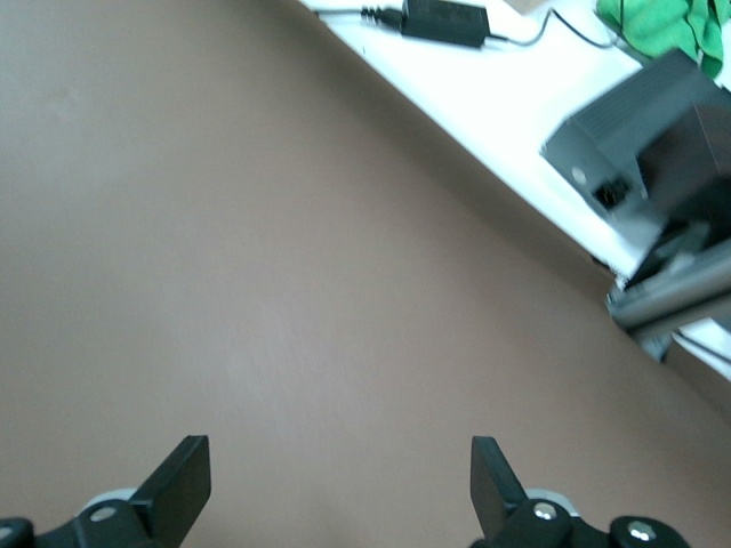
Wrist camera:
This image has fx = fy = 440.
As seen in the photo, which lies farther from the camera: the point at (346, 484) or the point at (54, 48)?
the point at (54, 48)
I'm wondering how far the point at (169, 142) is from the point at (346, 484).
334 millimetres
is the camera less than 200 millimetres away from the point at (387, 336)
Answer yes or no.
no
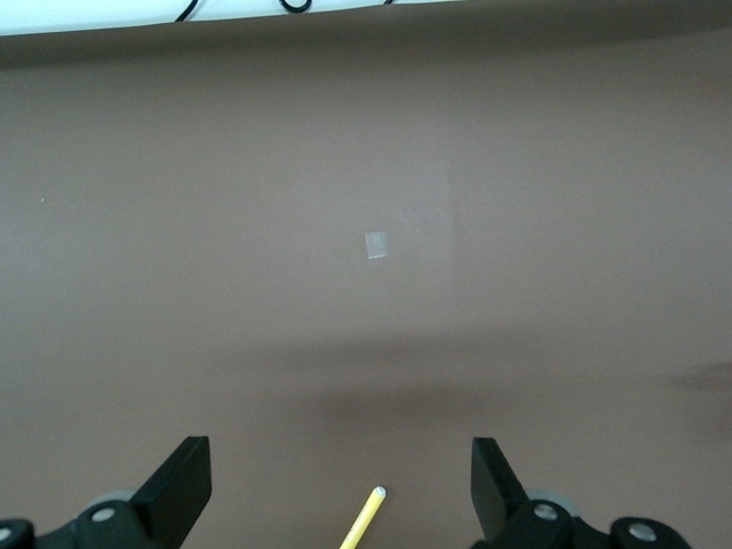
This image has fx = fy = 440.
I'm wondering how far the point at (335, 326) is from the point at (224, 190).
212 millimetres
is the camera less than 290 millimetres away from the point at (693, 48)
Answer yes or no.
no
